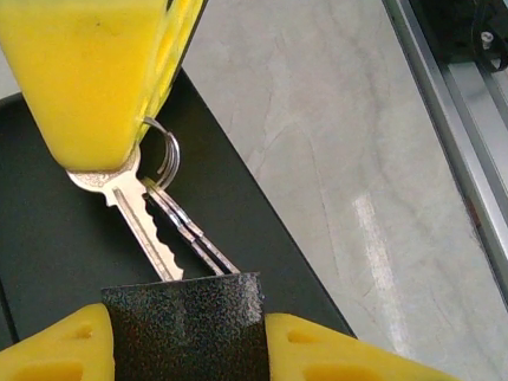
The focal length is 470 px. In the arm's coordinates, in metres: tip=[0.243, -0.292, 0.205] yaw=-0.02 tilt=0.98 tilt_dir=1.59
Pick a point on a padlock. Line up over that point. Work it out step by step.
Padlock: at (188, 346)
Where the gripper would land: (194, 339)
Offset right in the image ≈ -0.001 m
Offset up in the image ≈ -0.003 m
Image right, in the arm's axes = (cos(yaw), sin(yaw)) = (cos(-0.02), sin(-0.02)) = (1.000, -0.020)
Image up, in the arm's axes = (-sin(yaw), cos(yaw)) = (0.020, 1.000)
Move = offset right × image right + offset up × image up = -0.001 × (1.000, -0.020) + (-0.003) × (0.020, 1.000) = (-0.001, -0.003) m
New position = tip + move = (0.243, -0.292) + (-0.001, -0.003) = (0.242, -0.295) m
Distance to move = √((-0.001)² + (-0.003)²) = 0.003 m
Already lined up (within 0.02 m)? 0.003 < 0.02, so yes
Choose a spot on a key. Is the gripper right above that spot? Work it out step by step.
Key: at (139, 220)
Where the gripper would land: (194, 339)
Offset right in the image ≈ -0.011 m
Offset up in the image ≈ 0.023 m
Image right, in the arm's axes = (cos(yaw), sin(yaw)) = (cos(-0.02), sin(-0.02)) = (1.000, -0.020)
Image up, in the arm's axes = (-sin(yaw), cos(yaw)) = (0.020, 1.000)
Move = offset right × image right + offset up × image up = -0.011 × (1.000, -0.020) + 0.023 × (0.020, 1.000) = (-0.011, 0.023) m
New position = tip + move = (0.243, -0.292) + (-0.011, 0.023) = (0.232, -0.269) m
Distance to move = √((-0.011)² + 0.023²) = 0.025 m
Lined up (within 0.02 m)? 0.025 ≥ 0.02, so no
